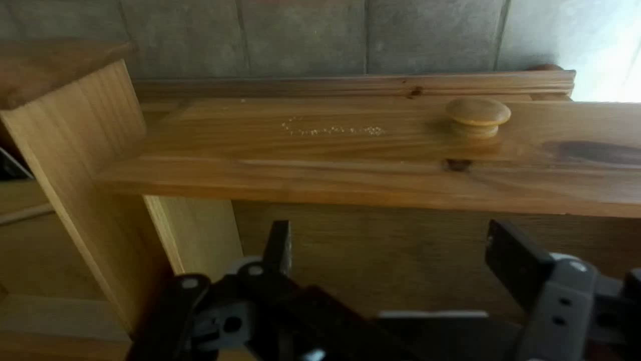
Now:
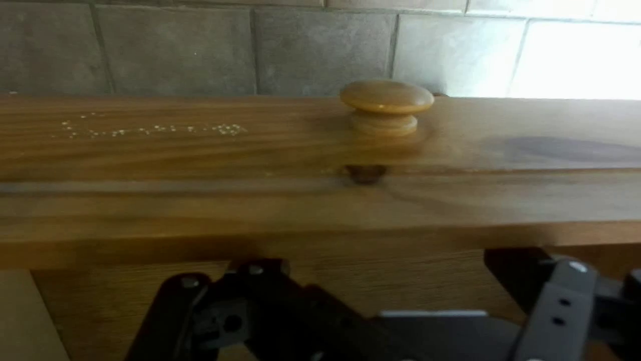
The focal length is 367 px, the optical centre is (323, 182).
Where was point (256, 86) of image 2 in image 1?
[365, 60]
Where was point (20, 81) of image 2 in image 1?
[182, 59]
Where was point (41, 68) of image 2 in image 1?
[198, 48]
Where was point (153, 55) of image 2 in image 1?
[281, 34]
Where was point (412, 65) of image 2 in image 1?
[522, 36]
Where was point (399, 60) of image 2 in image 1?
[509, 31]
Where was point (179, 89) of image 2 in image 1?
[300, 64]
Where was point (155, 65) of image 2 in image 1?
[282, 43]
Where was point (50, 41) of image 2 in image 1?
[205, 26]
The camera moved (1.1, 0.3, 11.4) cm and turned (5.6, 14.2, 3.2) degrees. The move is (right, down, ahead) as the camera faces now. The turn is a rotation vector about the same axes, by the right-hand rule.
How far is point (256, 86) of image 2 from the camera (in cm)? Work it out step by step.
Match in image 1: (365, 60)
Lens distortion: small
Without the rotation = (365, 60) rotated by (-5.6, -14.2, -3.2) degrees = (268, 99)
Shift in y = 99 - 86 = 13 px
Pixels from centre = 99 - 182 = -83 px
Depth = (focal length × move down - pixels from centre × move ahead) / shift = (367 × 0.3 - (-83) × 11.4) / 13 = (110.1 - (-946.2)) / 13 = 1056.3 / 13 = 81.3 cm
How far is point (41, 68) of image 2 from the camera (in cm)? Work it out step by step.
Match in image 1: (198, 48)
Lens distortion: small
Without the rotation = (198, 48) rotated by (-5.6, -14.2, -3.2) degrees = (83, 84)
Shift in x = 83 - 41 = 42 px
Pixels from centre = 83 - 323 = -240 px
Depth = (focal length × move right - pixels from centre × move ahead) / shift = (367 × 1.1 - (-240) × 11.4) / 42 = (403.7 - (-2736)) / 42 = 3139.7 / 42 = 74.8 cm
